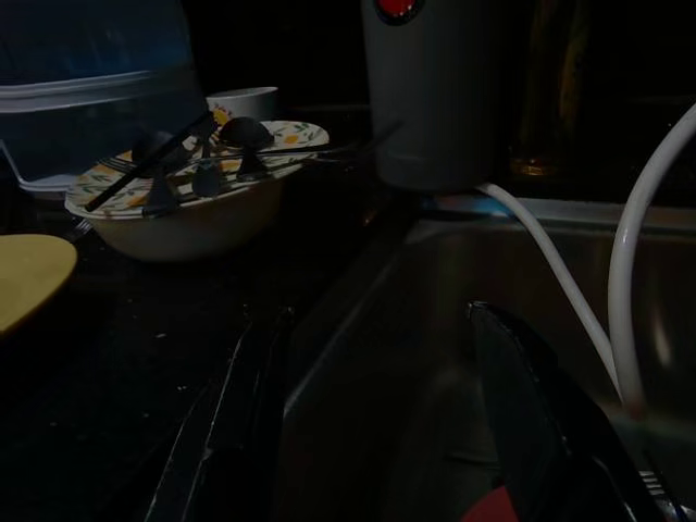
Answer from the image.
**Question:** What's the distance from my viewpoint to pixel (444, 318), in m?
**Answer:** 0.390

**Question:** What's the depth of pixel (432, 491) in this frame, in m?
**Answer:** 0.352

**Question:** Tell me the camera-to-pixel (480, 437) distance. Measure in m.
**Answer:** 0.396

